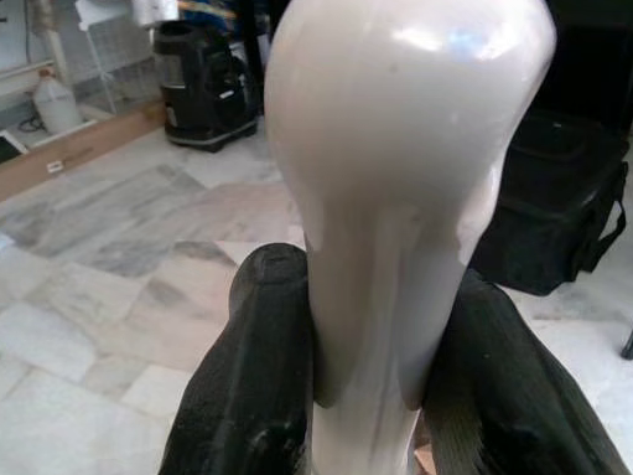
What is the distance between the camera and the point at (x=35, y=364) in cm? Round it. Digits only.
111

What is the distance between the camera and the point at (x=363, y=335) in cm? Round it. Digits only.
7

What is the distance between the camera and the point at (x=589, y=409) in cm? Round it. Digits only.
6

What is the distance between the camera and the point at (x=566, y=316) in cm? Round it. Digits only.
109

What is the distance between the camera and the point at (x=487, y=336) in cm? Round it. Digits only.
7

